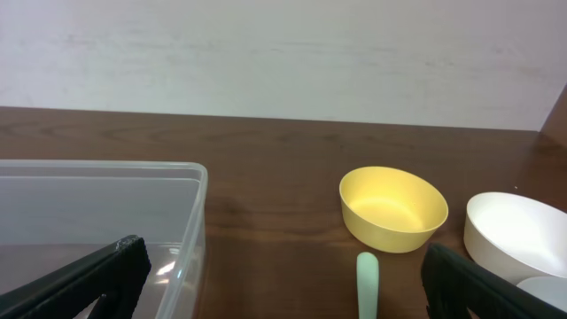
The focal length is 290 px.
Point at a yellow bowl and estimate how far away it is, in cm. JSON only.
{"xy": [394, 205], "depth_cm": 38.3}
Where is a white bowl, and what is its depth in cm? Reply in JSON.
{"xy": [515, 226], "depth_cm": 33.3}
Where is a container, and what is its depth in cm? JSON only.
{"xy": [80, 203], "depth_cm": 28.0}
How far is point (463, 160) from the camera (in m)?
0.495
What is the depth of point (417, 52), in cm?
52.9
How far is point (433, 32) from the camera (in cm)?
51.1
